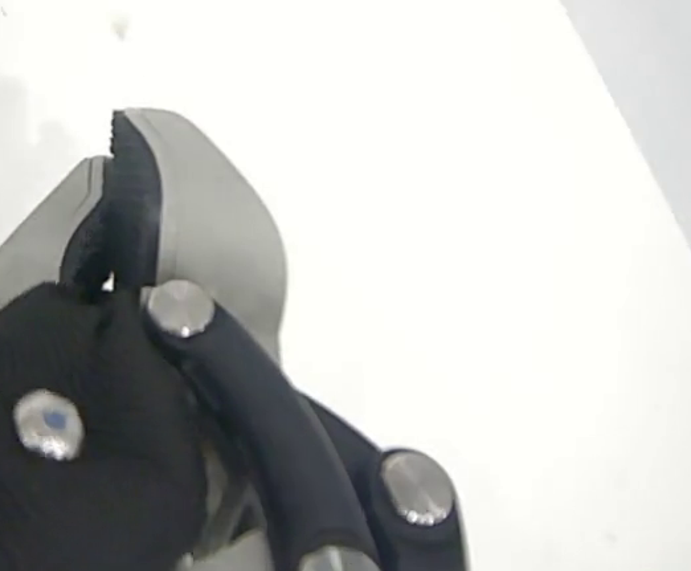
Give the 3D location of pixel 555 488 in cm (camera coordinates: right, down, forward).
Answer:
(9.5, 9.6, 36.7)

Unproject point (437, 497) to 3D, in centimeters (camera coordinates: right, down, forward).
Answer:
(0.9, 2.4, 8.3)

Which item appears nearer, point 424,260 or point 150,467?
point 150,467

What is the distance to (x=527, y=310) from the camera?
0.337 m

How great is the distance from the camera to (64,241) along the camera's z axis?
9.5 cm

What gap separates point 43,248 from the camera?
9.4 cm

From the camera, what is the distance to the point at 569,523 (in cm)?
37.7

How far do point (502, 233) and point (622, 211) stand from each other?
0.079 meters

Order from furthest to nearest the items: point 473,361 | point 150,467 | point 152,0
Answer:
point 473,361 → point 152,0 → point 150,467

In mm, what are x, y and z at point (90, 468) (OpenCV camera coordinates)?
(-26, 20, 65)

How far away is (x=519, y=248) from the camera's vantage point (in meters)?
0.329

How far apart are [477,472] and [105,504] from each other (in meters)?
0.289

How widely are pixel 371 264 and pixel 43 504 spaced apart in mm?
228

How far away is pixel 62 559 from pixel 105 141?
176mm

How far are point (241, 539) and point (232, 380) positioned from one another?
0.018 m

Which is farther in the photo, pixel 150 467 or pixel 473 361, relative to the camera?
pixel 473 361

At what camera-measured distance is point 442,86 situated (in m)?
0.290

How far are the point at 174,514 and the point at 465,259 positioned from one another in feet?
0.835

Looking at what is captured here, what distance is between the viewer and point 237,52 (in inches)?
9.13

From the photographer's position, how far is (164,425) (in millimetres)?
73

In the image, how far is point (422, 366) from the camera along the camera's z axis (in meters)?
0.307

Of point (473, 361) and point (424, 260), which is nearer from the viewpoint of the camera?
point (424, 260)

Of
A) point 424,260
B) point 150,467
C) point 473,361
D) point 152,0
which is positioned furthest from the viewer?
point 473,361
